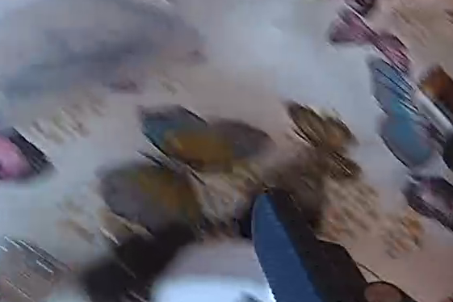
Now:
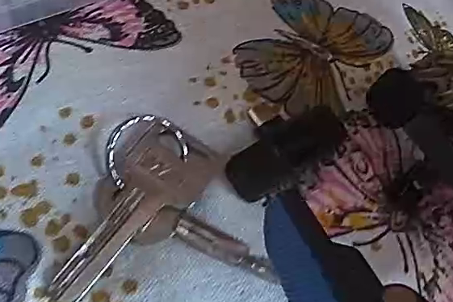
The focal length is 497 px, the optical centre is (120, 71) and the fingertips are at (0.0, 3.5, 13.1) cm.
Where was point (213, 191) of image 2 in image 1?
[67, 300]
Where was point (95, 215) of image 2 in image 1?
out of view
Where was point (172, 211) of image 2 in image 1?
out of view
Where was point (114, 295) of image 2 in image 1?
out of view
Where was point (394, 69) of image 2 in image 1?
[267, 173]
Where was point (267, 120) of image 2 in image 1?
[123, 236]
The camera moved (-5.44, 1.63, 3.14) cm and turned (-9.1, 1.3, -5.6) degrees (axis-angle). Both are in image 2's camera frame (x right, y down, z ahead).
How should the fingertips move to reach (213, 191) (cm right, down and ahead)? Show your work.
Match in image 1: (67, 300)
Lens distortion: large, but it has little effect on this depth
Corrected for the turn = (67, 300) rotated by (9.1, -1.3, 5.6) degrees = (42, 204)
Disparity in x = 42 − 213 = -171 px
Pixels from centre = 42 − 120 = -78 px
Depth = (focal length × move right − pixels from centre × move ahead) / disparity = (497 × (-5.44) − (-78) × 3.14) / (-171) = (-2703.68 − (-244.92)) / (-171) = -2458.76 / (-171) = 14.4 cm
Right of the camera ≈ 2.8 cm
Down from the camera ≈ 3.6 cm
From the fingertips = (right, down, depth) − fingertips = (2.8, 3.6, 14.4) − (0.0, 3.5, 13.1) = (2.8, 0.1, 1.3) cm
Between the fingers? maybe
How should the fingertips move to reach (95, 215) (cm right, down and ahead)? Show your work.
Match in image 1: out of view, so can't triangulate
Depth ≈ 12.9 cm
Right of the camera ≈ -0.7 cm
Down from the camera ≈ 3.9 cm
From the fingertips = (right, down, depth) − fingertips = (-0.7, 3.9, 12.9) − (0.0, 3.5, 13.1) = (-0.7, 0.4, -0.2) cm
Between the fingers? yes
